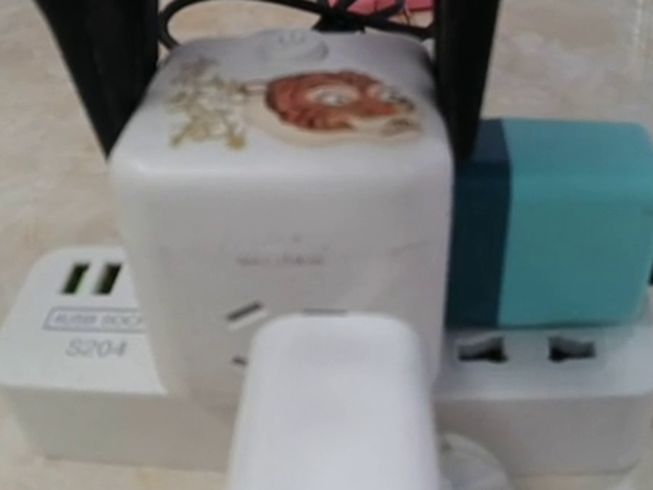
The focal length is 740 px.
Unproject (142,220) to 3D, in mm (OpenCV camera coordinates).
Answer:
(-29, -4, 117)

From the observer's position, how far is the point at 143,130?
120 millimetres

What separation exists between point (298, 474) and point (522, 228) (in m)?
0.076

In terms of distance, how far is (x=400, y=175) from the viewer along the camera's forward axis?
0.362 feet

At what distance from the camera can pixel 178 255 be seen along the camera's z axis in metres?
0.120

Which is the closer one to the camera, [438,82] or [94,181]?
[438,82]

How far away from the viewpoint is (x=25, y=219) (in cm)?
26.2

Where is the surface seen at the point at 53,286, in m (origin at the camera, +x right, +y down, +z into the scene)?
(-0.071, 0.011, 0.188)

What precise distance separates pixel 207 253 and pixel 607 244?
7.8cm

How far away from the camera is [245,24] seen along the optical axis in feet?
1.208

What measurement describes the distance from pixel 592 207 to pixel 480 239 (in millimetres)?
23

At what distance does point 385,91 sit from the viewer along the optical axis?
127 mm

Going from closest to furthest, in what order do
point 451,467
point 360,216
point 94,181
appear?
1. point 360,216
2. point 451,467
3. point 94,181

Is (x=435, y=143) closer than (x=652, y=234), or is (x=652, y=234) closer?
(x=435, y=143)

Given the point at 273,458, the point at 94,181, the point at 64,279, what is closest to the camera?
the point at 273,458

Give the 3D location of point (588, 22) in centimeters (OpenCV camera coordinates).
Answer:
(12.6, -10.6, 33.7)

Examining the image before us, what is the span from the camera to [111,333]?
0.174 m

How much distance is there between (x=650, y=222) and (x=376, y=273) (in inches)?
2.30

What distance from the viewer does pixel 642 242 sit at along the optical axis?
0.141 meters

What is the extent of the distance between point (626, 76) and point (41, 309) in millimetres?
246

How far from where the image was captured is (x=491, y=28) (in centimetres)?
11.4

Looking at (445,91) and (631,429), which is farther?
(631,429)

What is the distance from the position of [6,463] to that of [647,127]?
0.803 feet
